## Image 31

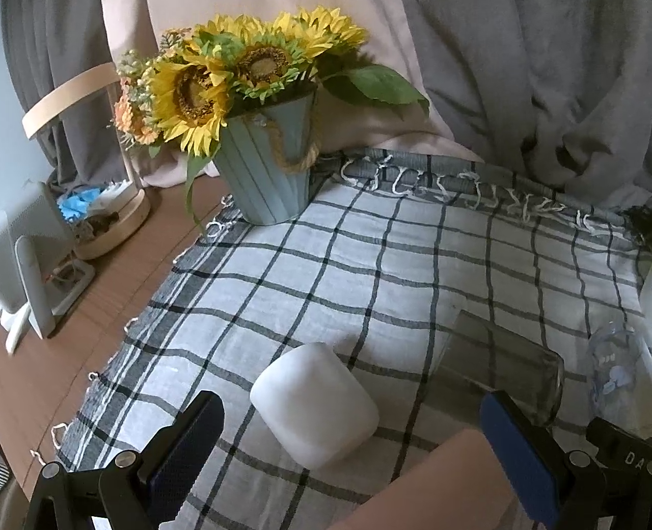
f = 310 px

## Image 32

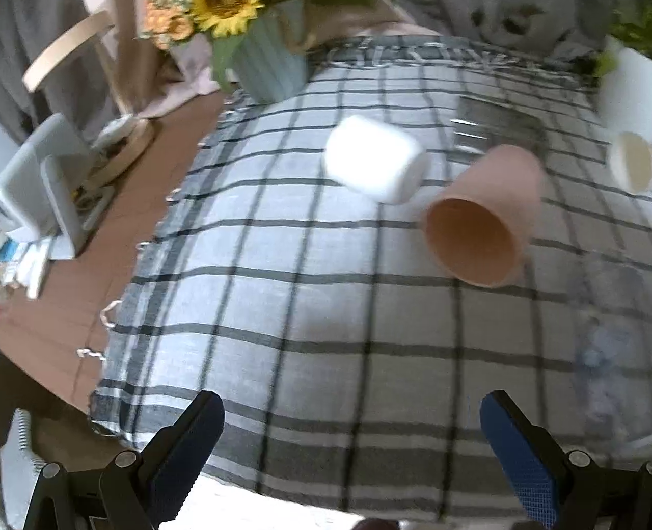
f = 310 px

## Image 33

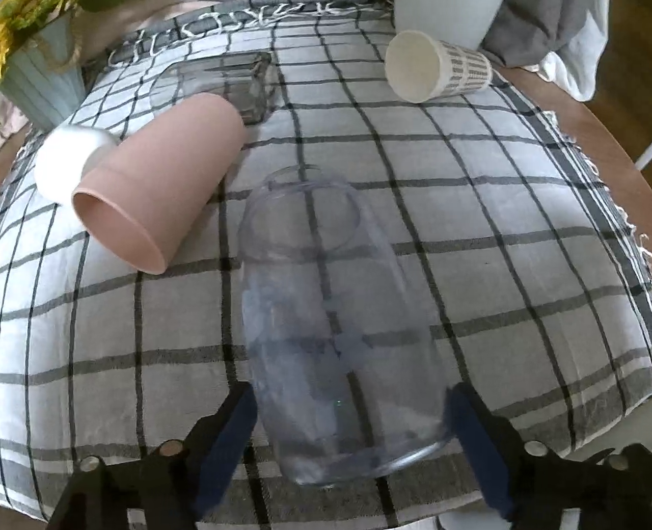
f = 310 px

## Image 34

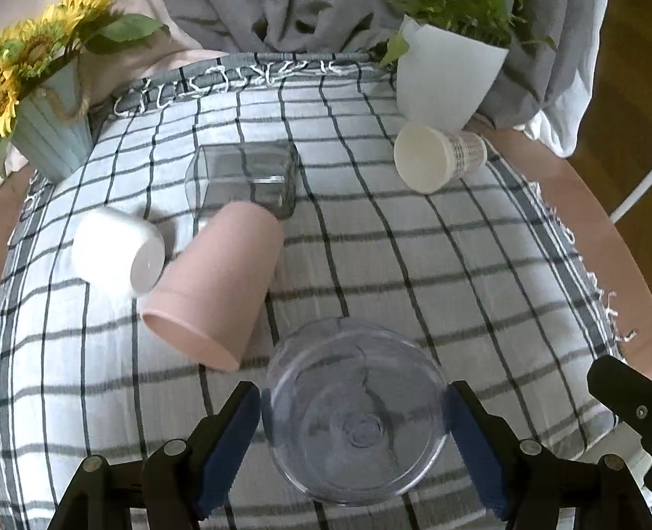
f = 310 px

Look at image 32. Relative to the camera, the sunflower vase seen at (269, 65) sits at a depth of 378 mm.
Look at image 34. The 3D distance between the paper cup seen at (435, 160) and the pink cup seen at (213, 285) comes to 228 mm.
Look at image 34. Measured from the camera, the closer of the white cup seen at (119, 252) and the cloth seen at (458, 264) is the white cup.
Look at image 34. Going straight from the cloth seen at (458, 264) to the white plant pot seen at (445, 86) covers 239 mm.
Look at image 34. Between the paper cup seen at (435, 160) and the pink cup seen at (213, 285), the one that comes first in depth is the pink cup.
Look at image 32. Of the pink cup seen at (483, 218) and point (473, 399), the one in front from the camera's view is point (473, 399).
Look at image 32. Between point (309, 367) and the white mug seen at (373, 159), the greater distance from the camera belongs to the white mug seen at (373, 159).
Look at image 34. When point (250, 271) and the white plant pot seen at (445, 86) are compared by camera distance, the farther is the white plant pot seen at (445, 86).
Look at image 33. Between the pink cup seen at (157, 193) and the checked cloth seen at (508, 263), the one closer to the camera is the pink cup.
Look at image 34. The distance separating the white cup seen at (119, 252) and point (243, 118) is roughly 263 mm.
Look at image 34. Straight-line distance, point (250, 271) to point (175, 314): 59 mm.
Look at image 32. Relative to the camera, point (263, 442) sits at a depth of 176 mm.
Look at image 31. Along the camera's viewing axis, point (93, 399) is 238 mm out.
